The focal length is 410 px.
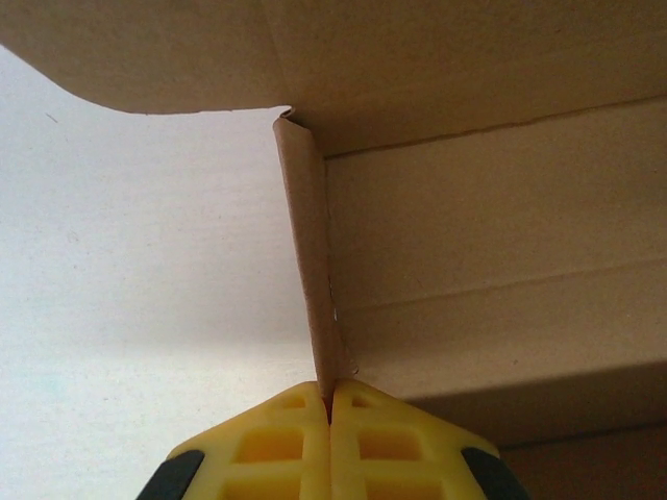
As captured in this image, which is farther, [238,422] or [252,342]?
[252,342]

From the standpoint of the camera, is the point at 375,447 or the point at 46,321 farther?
the point at 46,321

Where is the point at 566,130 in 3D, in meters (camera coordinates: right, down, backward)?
(0.065, -0.033, -0.111)

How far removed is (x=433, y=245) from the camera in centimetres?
11.6

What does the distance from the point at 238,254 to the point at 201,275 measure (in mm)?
13

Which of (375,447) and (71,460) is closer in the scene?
(375,447)

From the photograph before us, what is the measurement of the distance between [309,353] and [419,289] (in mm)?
39

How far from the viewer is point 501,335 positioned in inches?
4.56

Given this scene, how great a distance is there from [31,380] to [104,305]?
3.7 centimetres

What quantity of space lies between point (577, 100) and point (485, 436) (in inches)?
3.80

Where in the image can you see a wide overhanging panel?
(417, 52)

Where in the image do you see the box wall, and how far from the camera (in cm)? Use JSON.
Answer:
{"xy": [490, 229], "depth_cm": 11.4}

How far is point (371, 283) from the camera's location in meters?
0.118

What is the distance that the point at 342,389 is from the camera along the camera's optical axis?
0.085 m

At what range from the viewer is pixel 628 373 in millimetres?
114

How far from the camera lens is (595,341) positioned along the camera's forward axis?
11.4 centimetres

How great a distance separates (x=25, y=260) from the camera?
12.9 cm

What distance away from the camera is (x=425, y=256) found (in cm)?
11.6

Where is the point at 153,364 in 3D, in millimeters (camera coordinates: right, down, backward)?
(-56, 36, -130)
